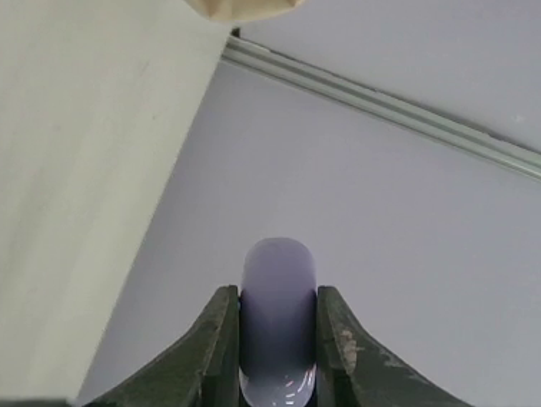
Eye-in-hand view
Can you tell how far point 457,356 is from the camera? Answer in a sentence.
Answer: That's 31.4 in.
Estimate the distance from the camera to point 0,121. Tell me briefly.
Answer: Estimated at 11.9 in.
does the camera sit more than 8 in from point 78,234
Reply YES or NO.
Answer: YES
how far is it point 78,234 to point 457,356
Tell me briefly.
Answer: Best guess: 22.5 in.
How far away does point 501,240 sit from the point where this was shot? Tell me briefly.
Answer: 33.2 in or so.
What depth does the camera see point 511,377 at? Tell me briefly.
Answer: Somewhere near 31.2 in.
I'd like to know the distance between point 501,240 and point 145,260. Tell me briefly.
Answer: About 21.1 in, straight-line.
